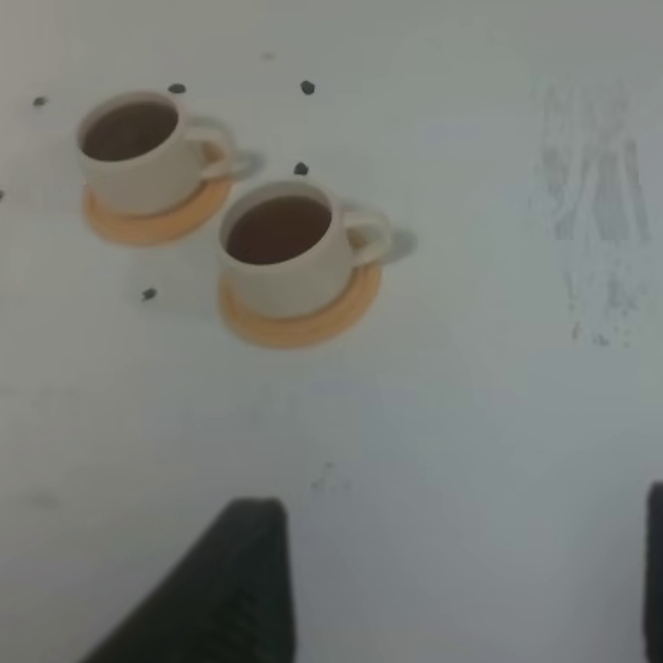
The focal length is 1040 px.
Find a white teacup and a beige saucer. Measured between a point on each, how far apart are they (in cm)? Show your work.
White teacup: pixel (297, 285), depth ≈ 43.1 cm
Beige saucer: pixel (144, 232), depth ≈ 49.8 cm
Offset in the image plane ≈ 8.4 cm
Depth offset = 49.8 - 43.1 = 6.7 cm
Total distance = √(offset in the image plane² + depth offset²) = √(8.4² + 6.7²) = 10.7 cm
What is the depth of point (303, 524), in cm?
39.1
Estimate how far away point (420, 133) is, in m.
0.524
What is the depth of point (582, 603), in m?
0.357
